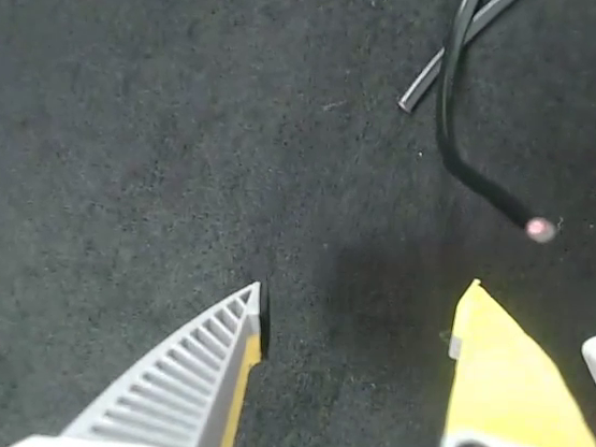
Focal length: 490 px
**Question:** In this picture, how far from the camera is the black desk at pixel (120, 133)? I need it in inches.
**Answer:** 6

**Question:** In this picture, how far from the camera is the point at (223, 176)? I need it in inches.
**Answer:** 6

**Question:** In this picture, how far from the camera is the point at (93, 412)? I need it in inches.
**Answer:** 3

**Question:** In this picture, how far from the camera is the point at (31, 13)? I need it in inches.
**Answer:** 6

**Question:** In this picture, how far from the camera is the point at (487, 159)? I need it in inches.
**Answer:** 6

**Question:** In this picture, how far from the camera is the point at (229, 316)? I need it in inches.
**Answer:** 4

